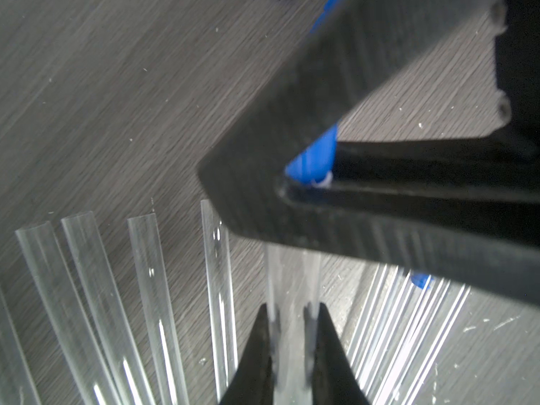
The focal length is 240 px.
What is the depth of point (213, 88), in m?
0.159
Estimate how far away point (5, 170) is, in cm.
15.2
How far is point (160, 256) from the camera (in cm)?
15.7
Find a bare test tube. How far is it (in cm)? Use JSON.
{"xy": [80, 226], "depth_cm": 15.4}
